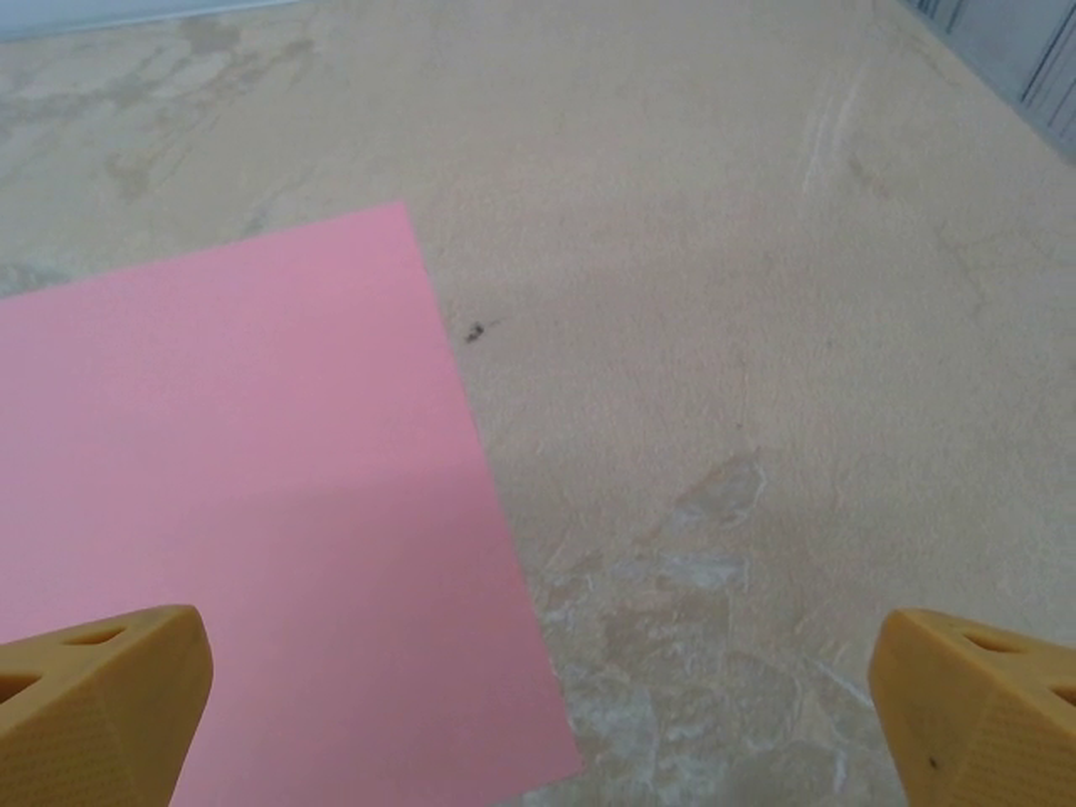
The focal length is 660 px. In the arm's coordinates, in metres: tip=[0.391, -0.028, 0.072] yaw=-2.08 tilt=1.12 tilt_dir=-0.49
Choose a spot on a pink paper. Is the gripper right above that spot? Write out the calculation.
Pink paper: at (237, 432)
Spot straight below the gripper: (553, 728)
Error right in the image ≈ -0.090 m
Error up in the image ≈ 0.077 m
Image right, in the arm's axes = (cos(yaw), sin(yaw)) = (cos(-2.08), sin(-2.08)) = (-0.487, -0.873)
Image up, in the arm's axes = (-sin(yaw), cos(yaw)) = (0.873, -0.487)
Move = error right × image right + error up × image up = -0.090 × (-0.487, -0.873) + 0.077 × (0.873, -0.487) = (0.111, 0.041) m
Target = tip + move = (0.391, -0.028) + (0.111, 0.041) = (0.502, 0.013) m
Length of the move = √(0.111² + 0.041²) = 0.118 m
Lined up (within 0.02 m)? 0.118 ≥ 0.02, so no
